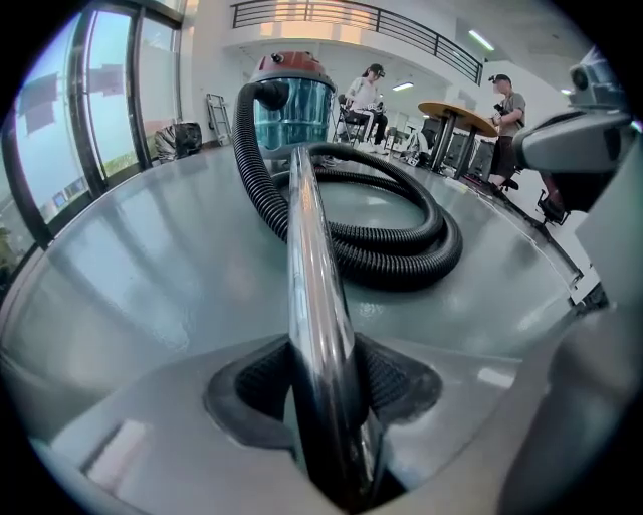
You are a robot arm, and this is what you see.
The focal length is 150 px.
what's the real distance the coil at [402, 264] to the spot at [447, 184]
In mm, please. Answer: My estimate is 1305 mm.
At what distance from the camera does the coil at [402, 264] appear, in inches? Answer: 7.0 in, roughly.
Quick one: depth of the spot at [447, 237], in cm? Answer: That's 23.3 cm.
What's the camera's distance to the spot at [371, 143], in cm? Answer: The camera is 160.6 cm from the spot at [371, 143].
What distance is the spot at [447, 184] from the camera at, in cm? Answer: Looks like 93.0 cm.
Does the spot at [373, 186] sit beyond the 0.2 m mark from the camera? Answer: yep
